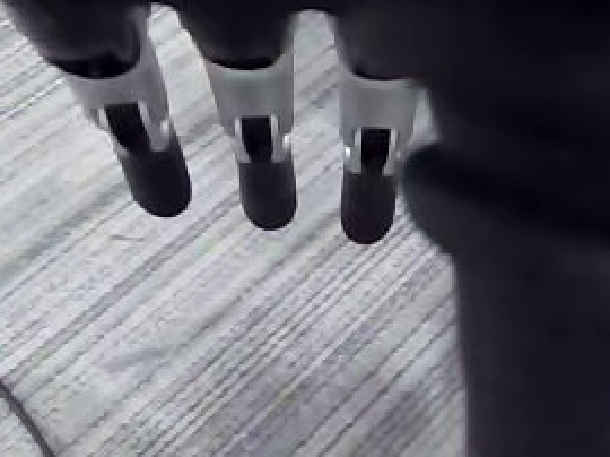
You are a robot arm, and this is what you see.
(1) Can you tell how much farther the camera is from pixel (123, 204) than from pixel (419, 365)? Give it in millimeters. A rough figure will do. Format: JSON
Solution: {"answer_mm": 77}
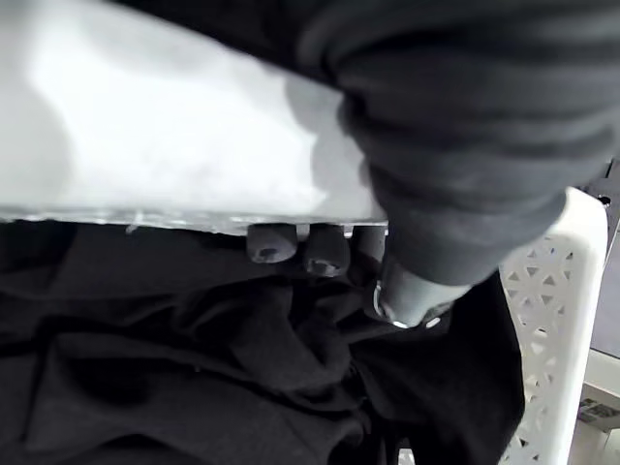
(2) Can you tell how much farther the camera is from pixel (220, 266) than from pixel (542, 193)? Give it in millimeters. A rough figure will do. Format: JSON
Solution: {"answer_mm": 42}
